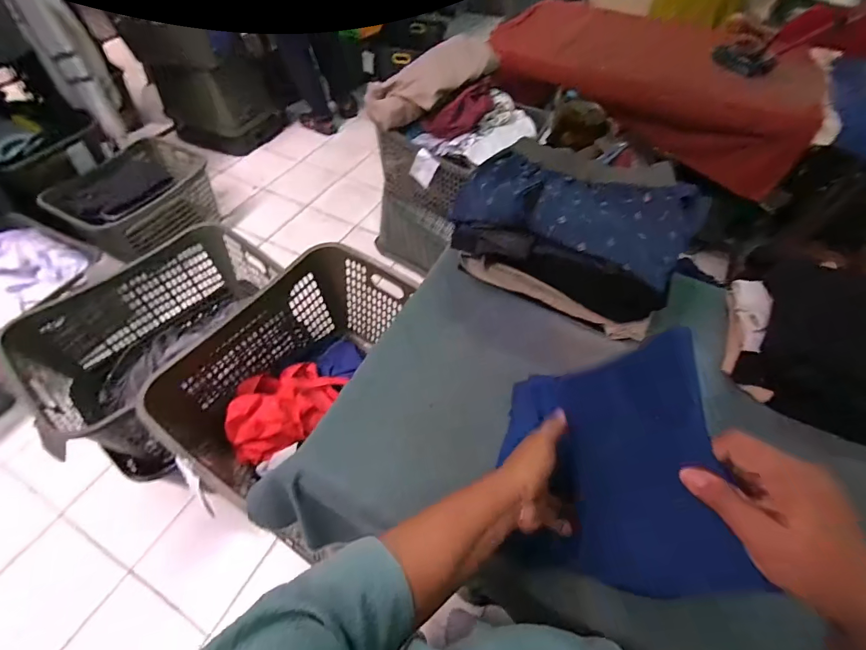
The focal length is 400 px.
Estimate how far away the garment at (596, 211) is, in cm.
59.9
